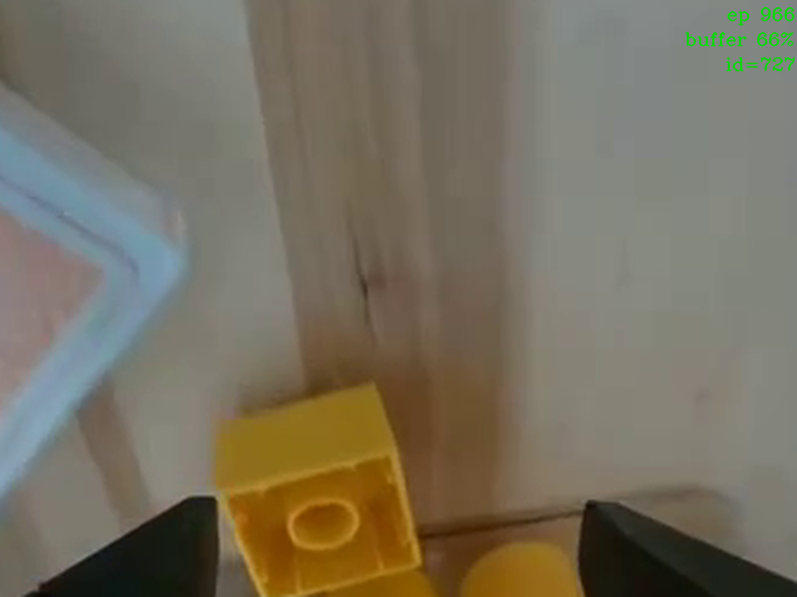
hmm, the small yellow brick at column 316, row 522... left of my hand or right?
Left.

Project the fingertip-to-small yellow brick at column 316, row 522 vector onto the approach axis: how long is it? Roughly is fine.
Approximately 32 mm.

